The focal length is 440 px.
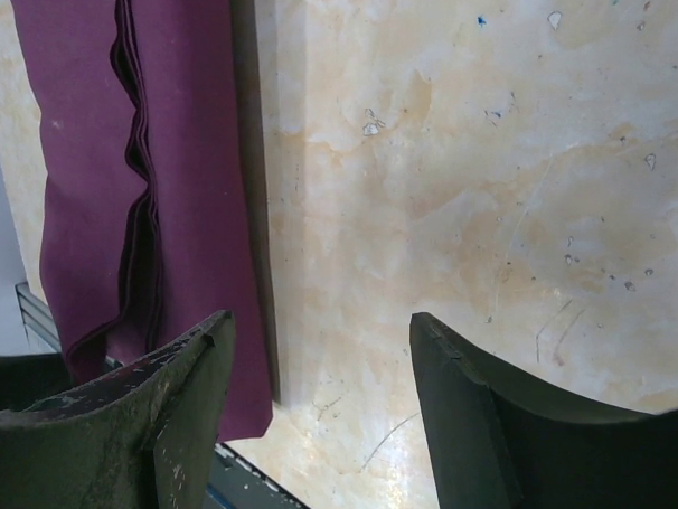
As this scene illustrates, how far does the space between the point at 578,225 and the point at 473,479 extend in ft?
0.352

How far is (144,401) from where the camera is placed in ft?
0.246

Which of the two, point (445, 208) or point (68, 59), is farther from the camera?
point (68, 59)

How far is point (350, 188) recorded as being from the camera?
8.63 inches

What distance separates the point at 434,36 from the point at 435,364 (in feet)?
0.428

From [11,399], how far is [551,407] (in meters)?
0.305

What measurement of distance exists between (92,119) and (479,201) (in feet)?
0.763

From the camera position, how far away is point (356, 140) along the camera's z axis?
21.0cm

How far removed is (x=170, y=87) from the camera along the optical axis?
0.675ft

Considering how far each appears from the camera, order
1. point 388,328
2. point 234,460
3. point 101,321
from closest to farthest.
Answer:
point 388,328
point 101,321
point 234,460

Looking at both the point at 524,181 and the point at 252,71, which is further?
the point at 252,71

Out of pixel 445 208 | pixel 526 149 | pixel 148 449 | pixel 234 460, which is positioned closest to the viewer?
pixel 148 449

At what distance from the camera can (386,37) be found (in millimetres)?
187

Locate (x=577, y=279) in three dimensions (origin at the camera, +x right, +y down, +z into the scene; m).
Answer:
(0.088, 0.009, 0.161)

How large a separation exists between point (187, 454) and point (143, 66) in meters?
0.186

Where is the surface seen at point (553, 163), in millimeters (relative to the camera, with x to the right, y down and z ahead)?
(77, -33, 157)

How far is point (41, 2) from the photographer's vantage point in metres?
0.256

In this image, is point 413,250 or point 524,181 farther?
point 413,250

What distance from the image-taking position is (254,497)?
360mm

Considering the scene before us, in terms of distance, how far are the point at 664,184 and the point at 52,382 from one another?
1.095 ft

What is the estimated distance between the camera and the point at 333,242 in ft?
0.771

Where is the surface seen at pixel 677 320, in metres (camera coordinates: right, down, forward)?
(0.112, 0.022, 0.144)

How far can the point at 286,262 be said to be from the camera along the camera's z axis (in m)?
0.263
